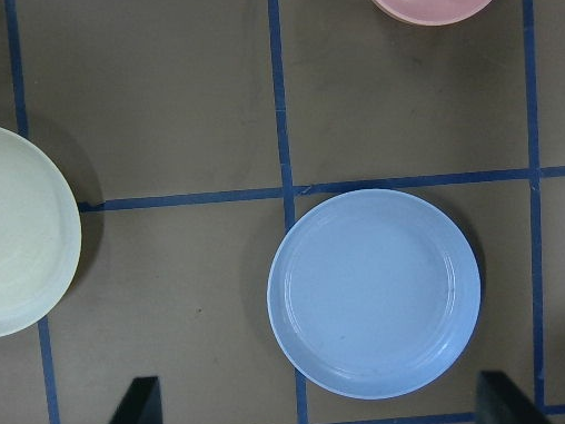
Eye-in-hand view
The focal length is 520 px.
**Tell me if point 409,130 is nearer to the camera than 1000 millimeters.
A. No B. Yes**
B

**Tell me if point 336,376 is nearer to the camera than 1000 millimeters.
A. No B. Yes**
B

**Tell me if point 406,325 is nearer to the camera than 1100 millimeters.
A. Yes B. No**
A

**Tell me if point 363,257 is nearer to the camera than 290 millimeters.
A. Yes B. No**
B

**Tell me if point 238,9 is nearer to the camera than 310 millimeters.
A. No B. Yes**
A

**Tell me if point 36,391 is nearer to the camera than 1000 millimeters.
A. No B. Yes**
B

